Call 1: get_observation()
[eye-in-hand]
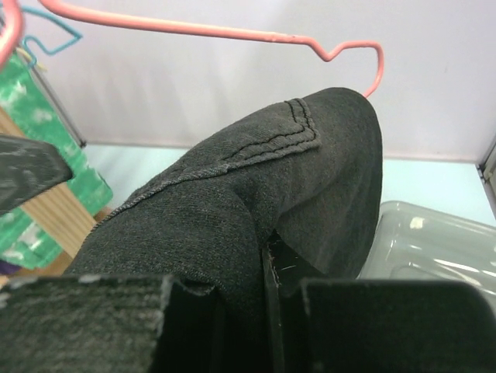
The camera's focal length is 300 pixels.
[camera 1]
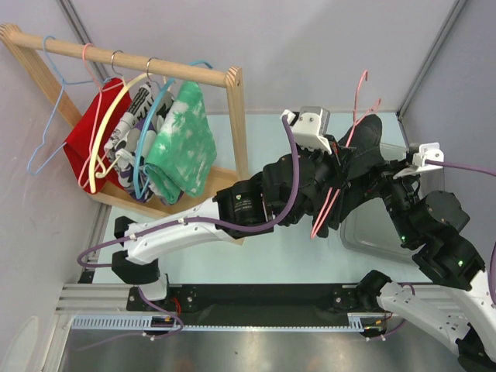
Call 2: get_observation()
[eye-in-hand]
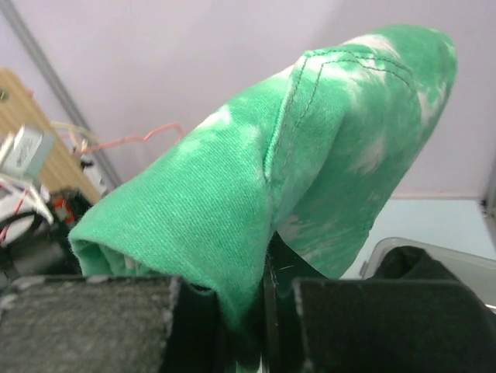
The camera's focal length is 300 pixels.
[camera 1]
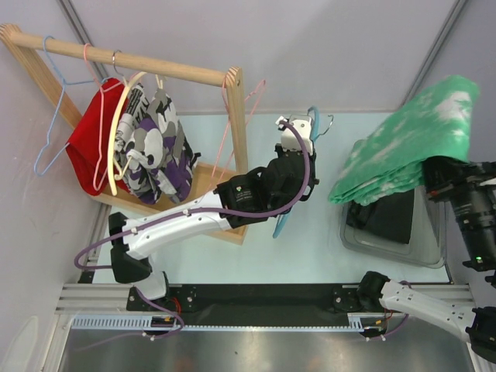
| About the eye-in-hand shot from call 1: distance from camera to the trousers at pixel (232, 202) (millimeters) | 98 |
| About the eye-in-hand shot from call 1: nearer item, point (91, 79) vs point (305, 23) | point (305, 23) |
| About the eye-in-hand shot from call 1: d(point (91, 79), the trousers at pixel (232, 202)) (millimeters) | 886 |
